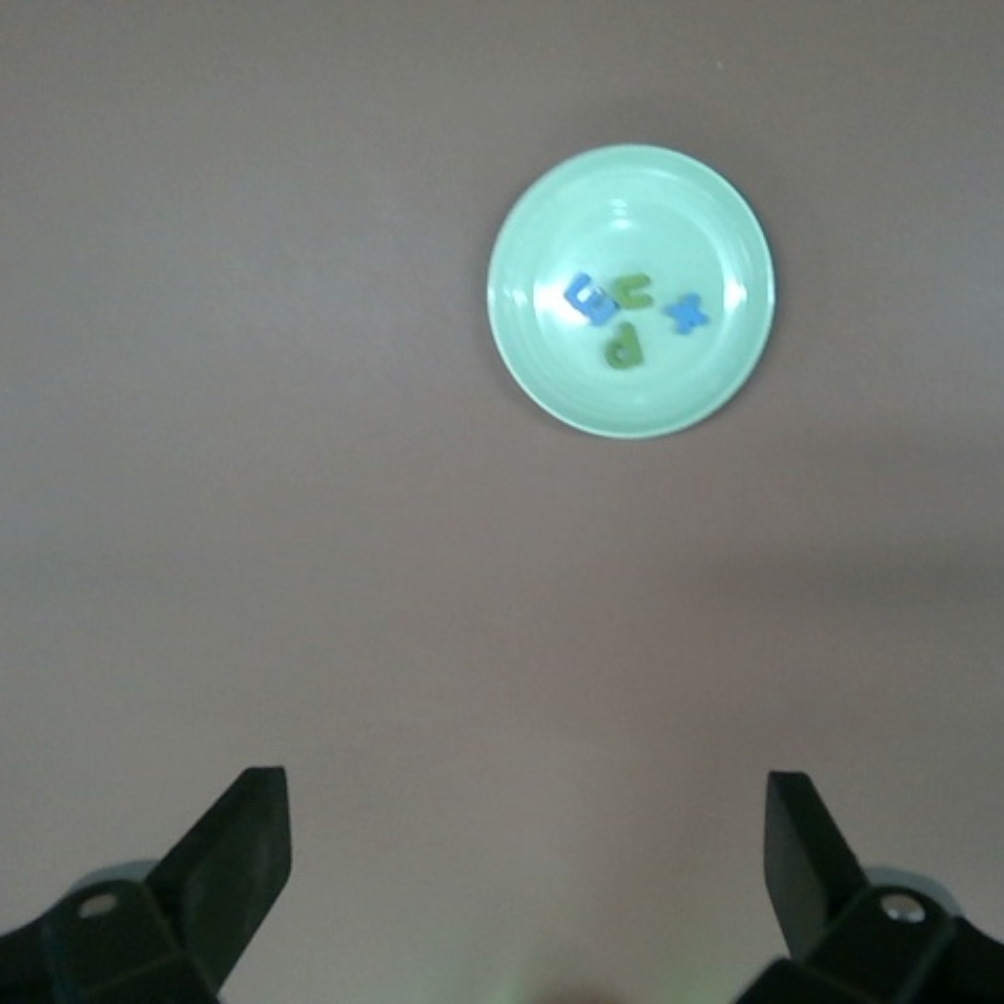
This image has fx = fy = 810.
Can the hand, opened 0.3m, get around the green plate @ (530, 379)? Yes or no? yes
